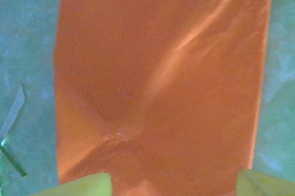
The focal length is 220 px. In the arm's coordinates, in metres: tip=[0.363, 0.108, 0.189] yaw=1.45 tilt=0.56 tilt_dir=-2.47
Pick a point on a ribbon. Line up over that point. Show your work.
Ribbon: at (13, 108)
Going straight down, the gripper lands at: (236, 118)
Gap right in the picture ≈ -0.387 m
Gap up in the picture ≈ 0.003 m
Picture right, in the arm's axes = (cos(yaw), sin(yaw)) = (cos(1.45), sin(1.45)) = (0.121, 0.993)
Picture up, in the arm's axes = (-sin(yaw), cos(yaw)) = (-0.993, 0.121)
Move = gap right · picture right + gap up · picture up = -0.387 · (0.121, 0.993) + 0.003 · (-0.993, 0.121) = (-0.050, -0.384) m
Goal = tip + move = (0.363, 0.108) + (-0.050, -0.384) = (0.313, -0.276) m
Distance to move = √((-0.050)² + (-0.384)²) = 0.387 m
Lined up to begin with (within 0.02 m)? 0.387 ≥ 0.02, so no
